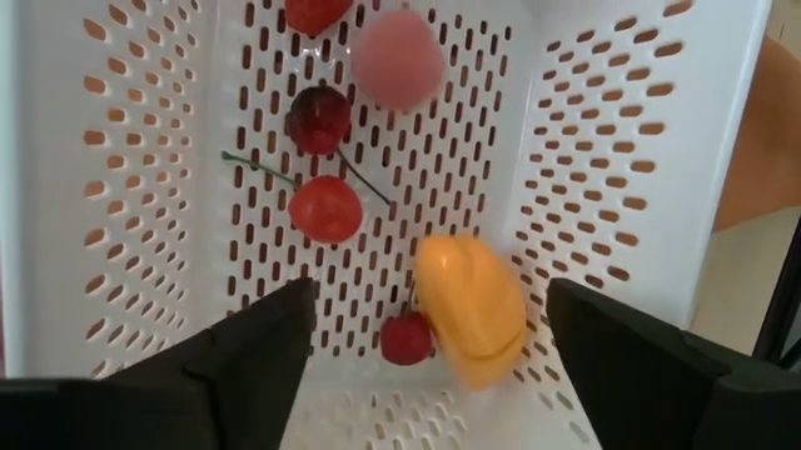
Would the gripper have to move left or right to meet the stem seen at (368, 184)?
Left
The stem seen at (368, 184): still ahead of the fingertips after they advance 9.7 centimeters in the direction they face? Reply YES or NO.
NO
